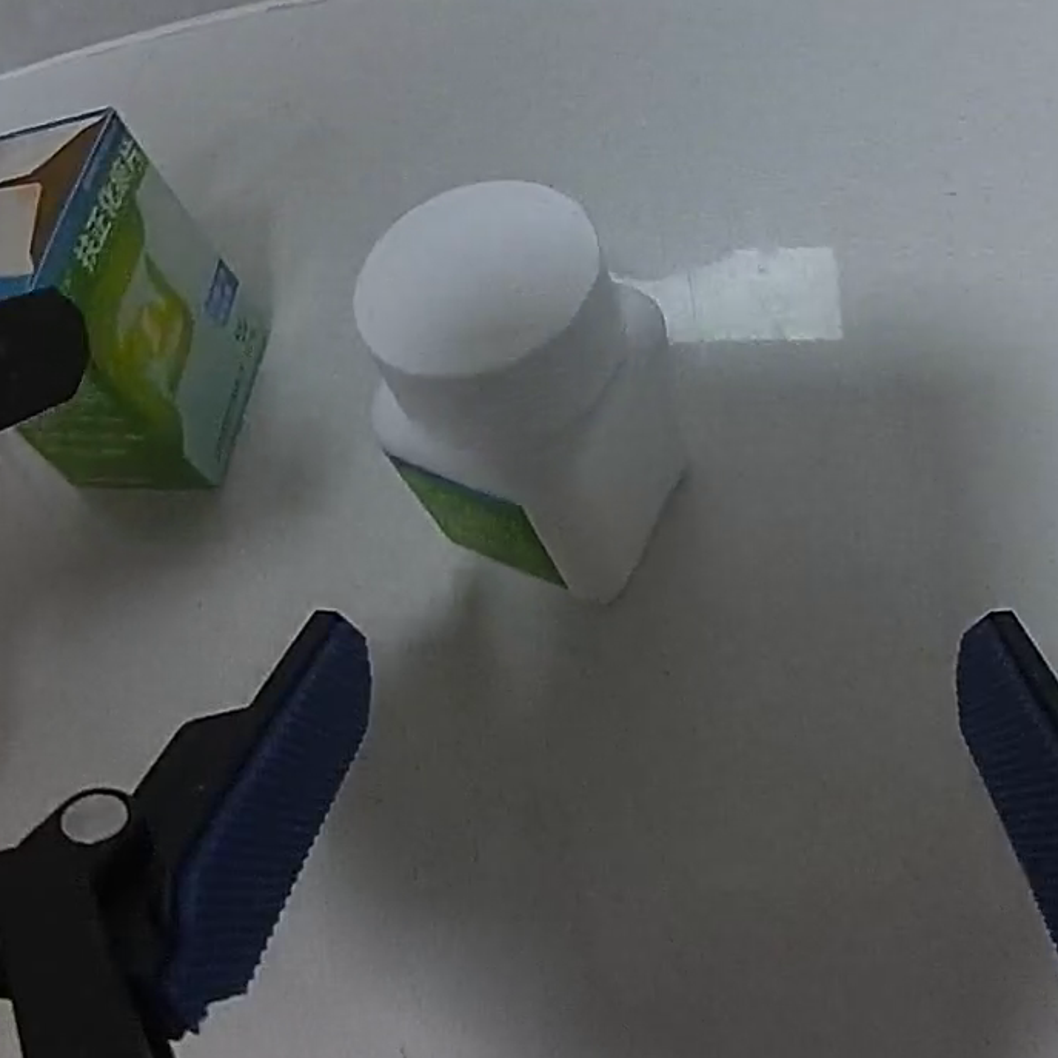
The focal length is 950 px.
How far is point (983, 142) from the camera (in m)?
0.23
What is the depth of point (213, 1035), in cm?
12.8
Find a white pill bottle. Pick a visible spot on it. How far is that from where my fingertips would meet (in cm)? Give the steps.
Where the fingertips would meet: pixel (679, 650), depth ~ 12.9 cm
White pill bottle: pixel (524, 402), depth ~ 12.6 cm
Ahead = object depth - fingertip depth = 12.6 - 12.9 = -0.3 cm
Right of the fingertips ~ -2.1 cm
Down from the fingertips ~ -3.5 cm
Total distance = sqrt(ahead**2 + right**2 + down**2) = sqrt((-0.3)**2 + (-2.1)**2 + (-3.5)**2) = 4.1 cm
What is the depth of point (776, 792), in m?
0.15
